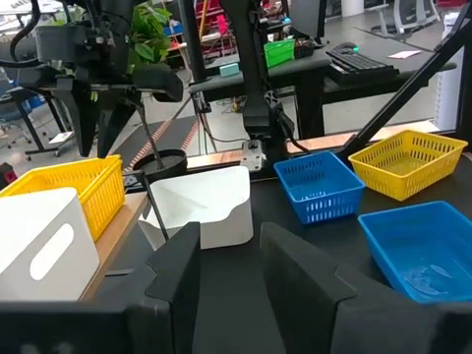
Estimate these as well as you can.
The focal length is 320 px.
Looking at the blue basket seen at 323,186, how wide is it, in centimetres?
Just about 13.0 centimetres.
